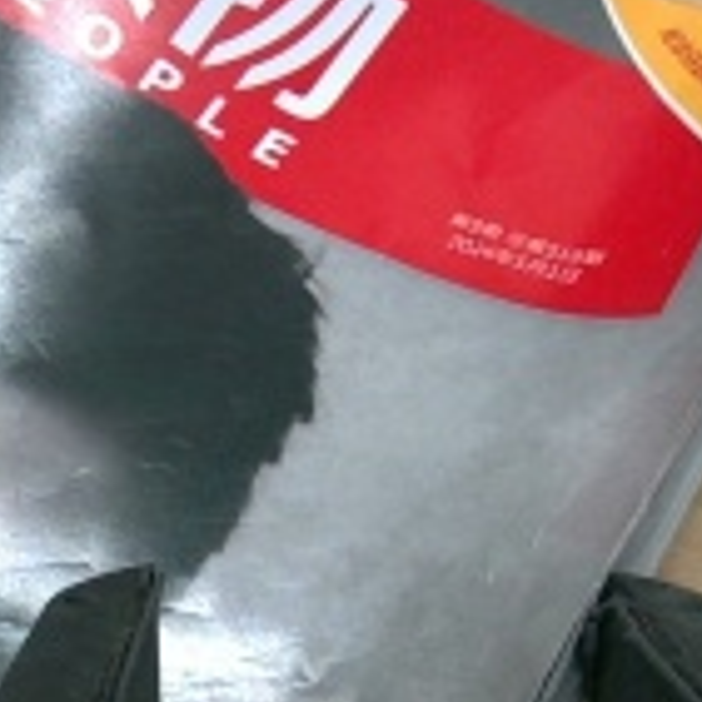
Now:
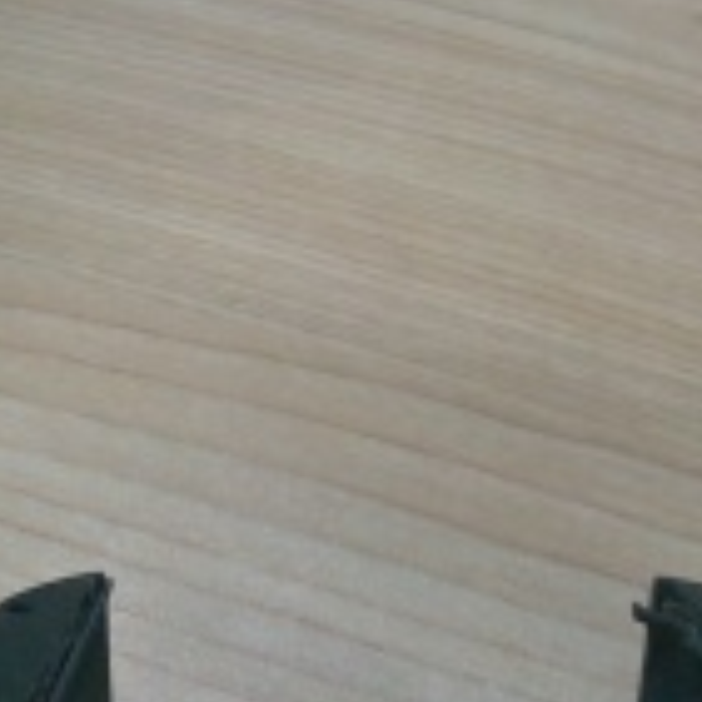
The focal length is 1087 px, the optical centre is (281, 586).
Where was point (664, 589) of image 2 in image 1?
on the gripper
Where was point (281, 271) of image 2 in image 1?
out of view
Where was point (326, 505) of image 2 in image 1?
out of view
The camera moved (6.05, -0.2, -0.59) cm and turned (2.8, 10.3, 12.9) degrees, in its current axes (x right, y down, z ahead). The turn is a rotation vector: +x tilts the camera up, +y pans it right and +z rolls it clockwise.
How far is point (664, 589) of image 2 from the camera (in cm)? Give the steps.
In image 1: it moves with the camera, so can't triangulate
Depth ~ 9.3 cm
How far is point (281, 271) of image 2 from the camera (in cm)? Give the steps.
In image 1: out of view, so can't triangulate
Depth ~ 16.0 cm
